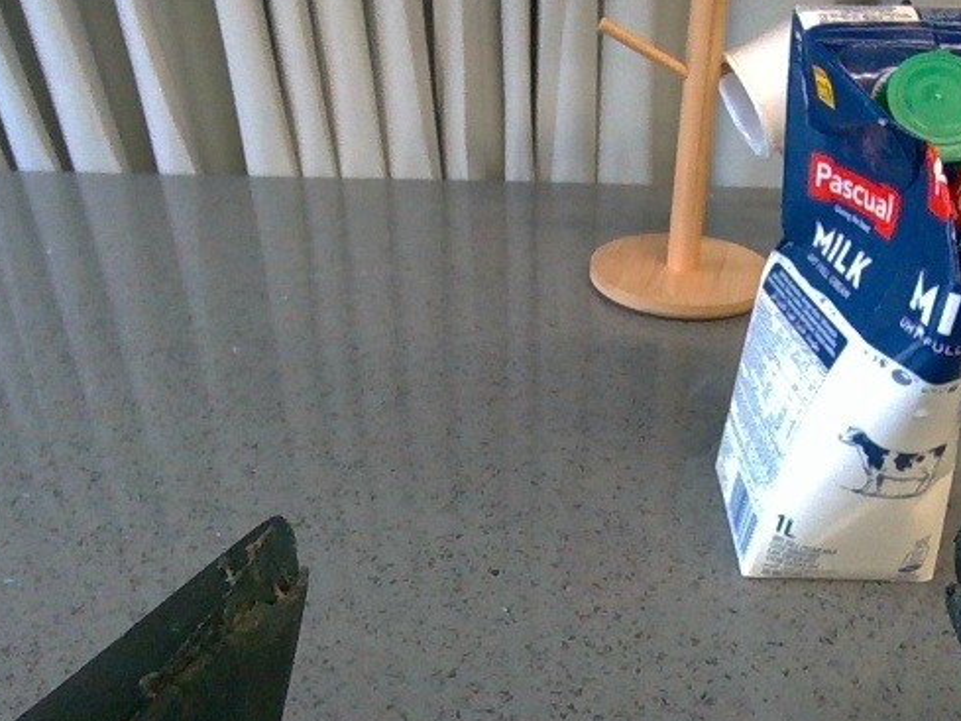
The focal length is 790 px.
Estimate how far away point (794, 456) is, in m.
0.271
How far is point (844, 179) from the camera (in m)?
0.249
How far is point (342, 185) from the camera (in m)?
0.734
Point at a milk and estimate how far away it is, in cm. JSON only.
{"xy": [867, 295], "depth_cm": 24.5}
